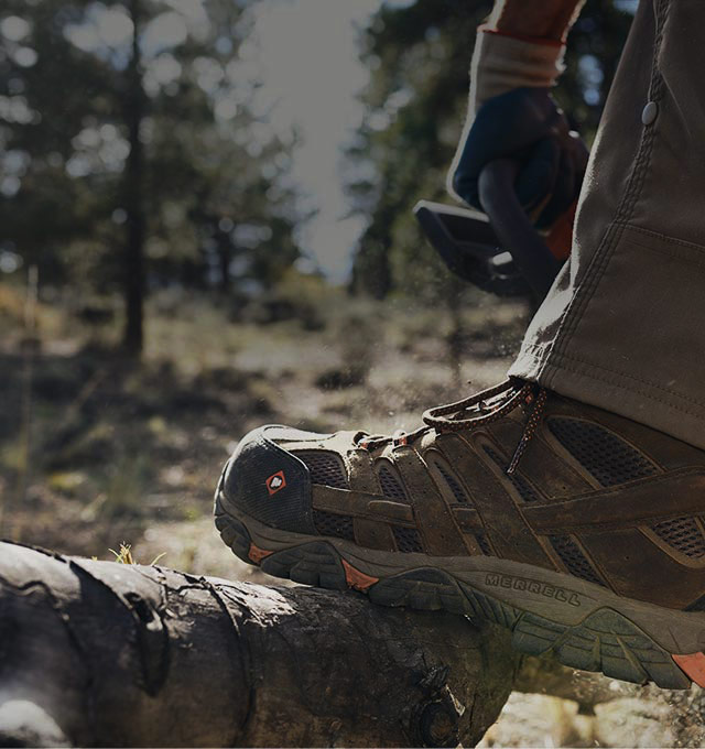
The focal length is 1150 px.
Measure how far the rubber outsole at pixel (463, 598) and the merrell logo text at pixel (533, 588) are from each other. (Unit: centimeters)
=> 3.5cm
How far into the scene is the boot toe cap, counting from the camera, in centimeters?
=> 59.6cm
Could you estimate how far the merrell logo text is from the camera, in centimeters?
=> 55.3cm
